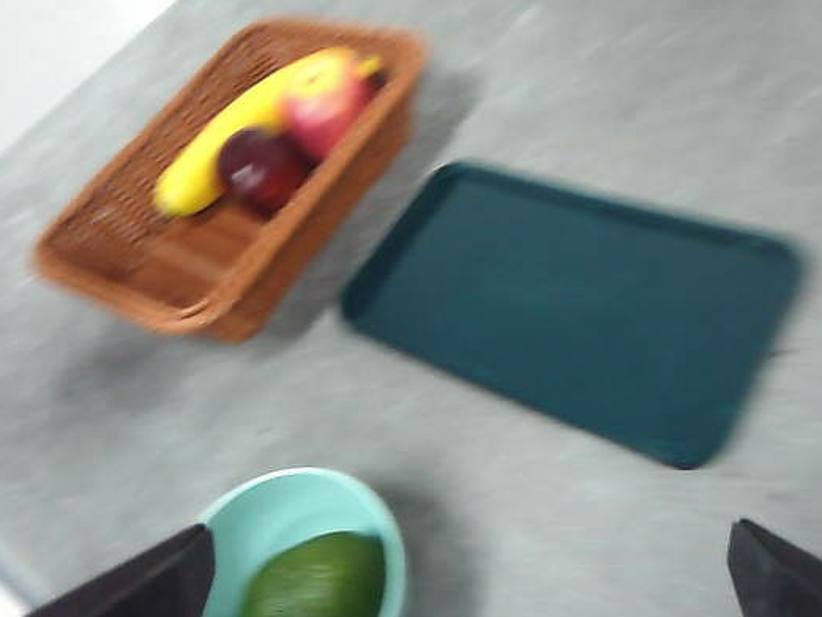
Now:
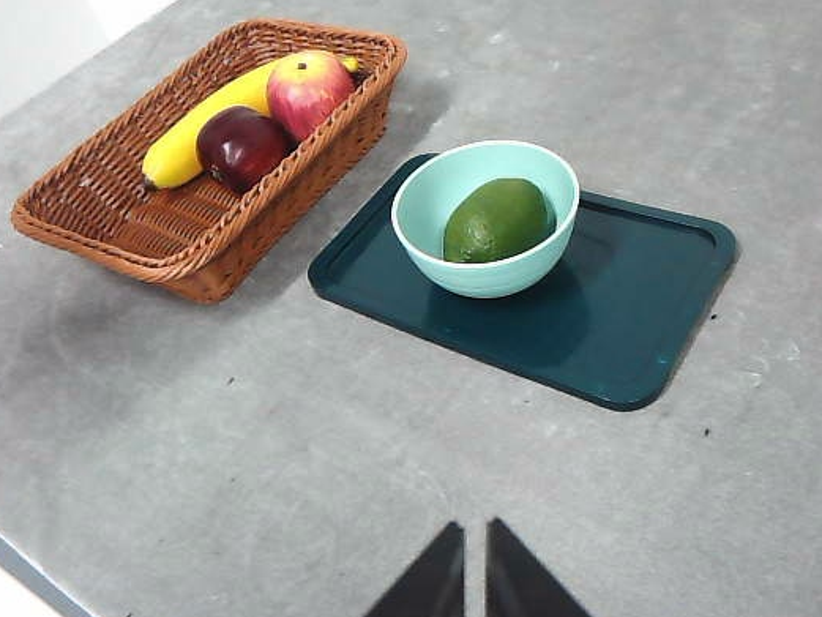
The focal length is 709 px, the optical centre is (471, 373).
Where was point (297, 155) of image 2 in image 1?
[318, 181]
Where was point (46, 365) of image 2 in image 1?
[78, 415]
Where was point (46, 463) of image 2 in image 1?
[83, 526]
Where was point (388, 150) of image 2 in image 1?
[414, 158]
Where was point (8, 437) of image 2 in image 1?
[45, 497]
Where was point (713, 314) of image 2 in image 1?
[785, 349]
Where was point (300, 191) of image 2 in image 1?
[323, 216]
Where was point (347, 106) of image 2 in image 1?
[369, 119]
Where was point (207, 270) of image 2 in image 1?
[230, 315]
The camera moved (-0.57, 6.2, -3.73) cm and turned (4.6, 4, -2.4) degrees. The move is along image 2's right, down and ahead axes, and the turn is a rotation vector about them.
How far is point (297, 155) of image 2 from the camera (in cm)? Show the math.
Same point in image 1: (318, 181)
Lens distortion: small
Without the rotation = (318, 181) rotated by (-4.6, -4, 2.4) degrees = (276, 231)
Shift in y = 231 - 155 = 76 px
Pixels from centre = 231 - 373 = -142 px
Depth = (focal length * move down - pixels from centre * move ahead) / shift = (709 * 6.2 - (-142) * (-3.73)) / 76 = (4395.8 - 529.66) / 76 = 3866.14 / 76 = 50.9 cm
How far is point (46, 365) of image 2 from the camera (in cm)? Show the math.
Same point in image 1: (78, 415)
Lens distortion: small
Without the rotation = (78, 415) rotated by (-4.6, -4, 2.4) degrees = (5, 457)
Shift in y = 457 - 365 = 92 px
Pixels from centre = 457 - 373 = 84 px
Depth = (focal length * move down - pixels from centre * move ahead) / shift = (709 * 6.2 - 84 * (-3.73)) / 92 = (4395.8 - (-313.32)) / 92 = 4709.12 / 92 = 51.2 cm
